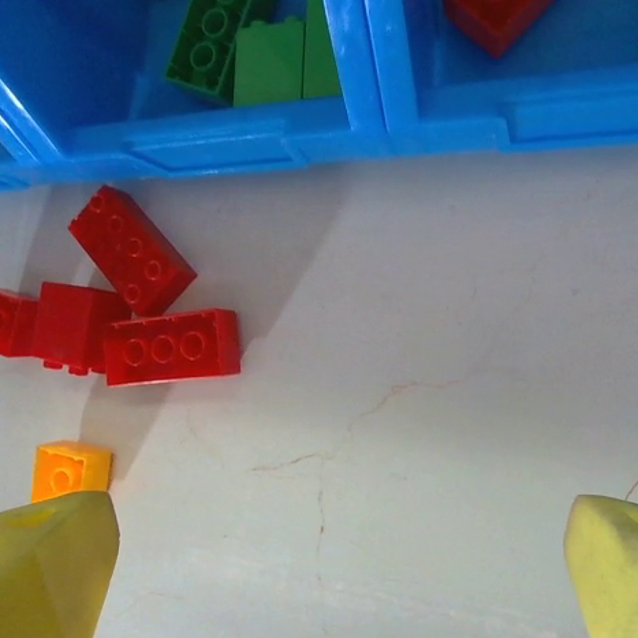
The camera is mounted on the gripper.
If a level laser beam moves upward across the image from its bottom, which of the small red studded plastic brick at (123,242) or the small orange brick at (68,467) does it cross first?
=> the small orange brick
If the image is revealed gradually from the bottom up, which of the small red studded plastic brick at (123,242) or the small orange brick at (68,467) appears last?
=> the small red studded plastic brick
